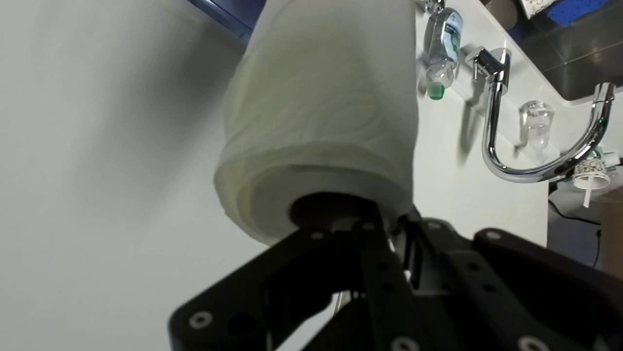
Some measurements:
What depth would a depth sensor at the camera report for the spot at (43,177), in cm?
44.0 cm
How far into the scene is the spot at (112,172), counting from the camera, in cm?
48.9 cm
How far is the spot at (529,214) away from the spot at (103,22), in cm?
113.9 cm
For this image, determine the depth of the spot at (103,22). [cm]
51.2 cm
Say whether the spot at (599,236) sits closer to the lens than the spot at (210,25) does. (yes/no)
no
